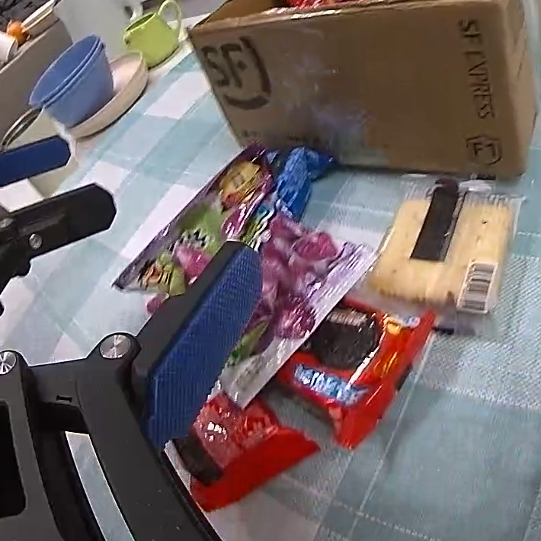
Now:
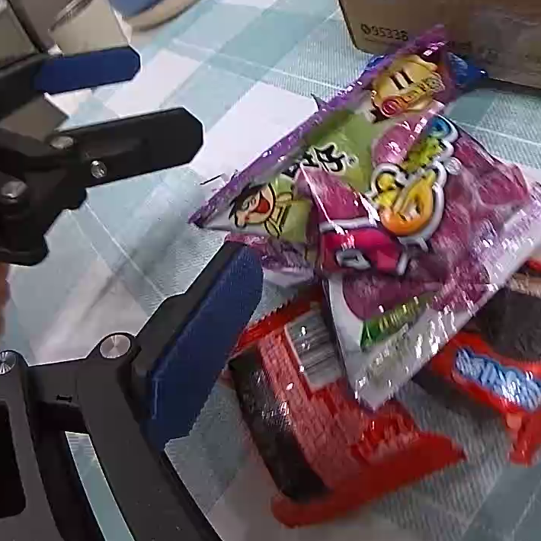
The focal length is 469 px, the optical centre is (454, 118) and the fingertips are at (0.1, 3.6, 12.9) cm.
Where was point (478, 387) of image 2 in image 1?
[309, 390]
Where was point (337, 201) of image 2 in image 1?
[201, 265]
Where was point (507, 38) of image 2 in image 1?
[342, 131]
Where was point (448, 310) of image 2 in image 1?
[289, 337]
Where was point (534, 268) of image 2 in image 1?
[350, 305]
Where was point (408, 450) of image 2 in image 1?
[271, 439]
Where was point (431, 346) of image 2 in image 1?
[278, 362]
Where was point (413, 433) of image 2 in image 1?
[274, 427]
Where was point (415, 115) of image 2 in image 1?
[247, 203]
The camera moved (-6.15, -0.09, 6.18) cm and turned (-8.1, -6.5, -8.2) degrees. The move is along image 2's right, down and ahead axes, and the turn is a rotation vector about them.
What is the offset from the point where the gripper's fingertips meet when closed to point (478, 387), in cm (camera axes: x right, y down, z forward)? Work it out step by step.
Same point in image 1: (309, 390)
Lens distortion: too large to triangulate
Depth by eye: about 12.4 cm
Right of the camera: about 0.7 cm
Down from the camera: about 8.1 cm
From the fingertips = (right, down, depth) - fingertips = (0.7, 8.1, 12.4) - (0.1, 3.6, 12.9) = (0.6, 4.5, -0.5) cm
Between the fingers? no
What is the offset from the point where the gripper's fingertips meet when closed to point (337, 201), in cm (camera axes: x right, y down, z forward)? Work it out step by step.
Same point in image 1: (201, 265)
Lens distortion: too large to triangulate
Depth by eye: about 12.4 cm
Right of the camera: about -3.2 cm
Down from the camera: about 2.3 cm
From the fingertips = (right, down, depth) - fingertips = (-3.2, 2.3, 12.4) - (0.1, 3.6, 12.9) = (-3.3, -1.3, -0.5) cm
Between the fingers? maybe
